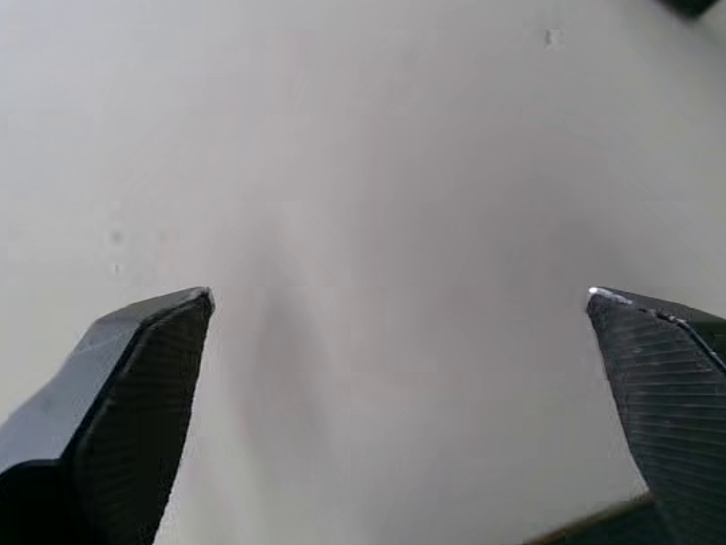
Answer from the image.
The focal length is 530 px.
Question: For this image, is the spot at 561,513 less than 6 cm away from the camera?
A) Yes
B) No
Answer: B

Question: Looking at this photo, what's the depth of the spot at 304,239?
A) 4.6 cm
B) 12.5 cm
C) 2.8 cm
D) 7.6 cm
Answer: B

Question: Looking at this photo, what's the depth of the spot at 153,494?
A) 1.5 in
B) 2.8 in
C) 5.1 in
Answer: B

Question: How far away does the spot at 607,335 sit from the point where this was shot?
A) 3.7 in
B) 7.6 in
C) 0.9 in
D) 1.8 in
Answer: A

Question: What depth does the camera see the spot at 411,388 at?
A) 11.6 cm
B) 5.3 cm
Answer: A

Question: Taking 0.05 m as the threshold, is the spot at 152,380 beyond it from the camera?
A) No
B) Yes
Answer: B

